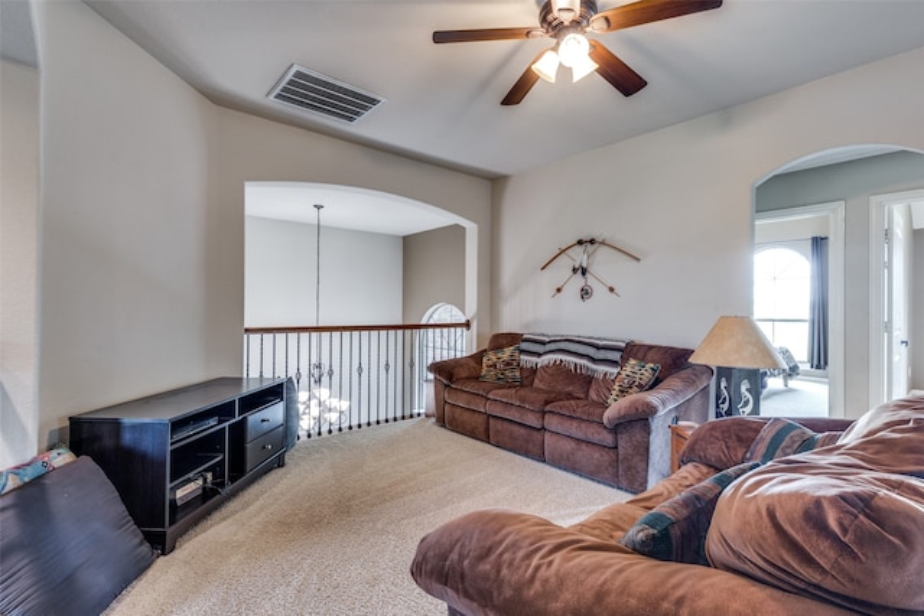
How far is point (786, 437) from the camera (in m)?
1.505
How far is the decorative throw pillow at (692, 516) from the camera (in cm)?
91.8
